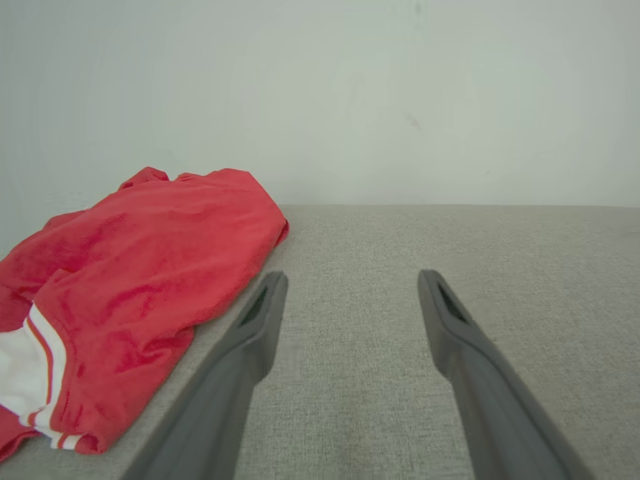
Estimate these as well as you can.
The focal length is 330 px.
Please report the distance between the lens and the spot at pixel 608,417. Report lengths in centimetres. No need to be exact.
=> That's 17 centimetres.
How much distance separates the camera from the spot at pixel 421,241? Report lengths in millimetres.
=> The camera is 333 millimetres from the spot at pixel 421,241.
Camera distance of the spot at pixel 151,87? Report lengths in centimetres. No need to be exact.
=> The depth is 55 centimetres.
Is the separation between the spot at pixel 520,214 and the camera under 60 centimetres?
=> yep
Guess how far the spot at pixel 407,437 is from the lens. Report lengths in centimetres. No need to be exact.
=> Estimated at 17 centimetres.
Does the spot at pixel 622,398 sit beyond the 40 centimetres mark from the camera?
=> nope
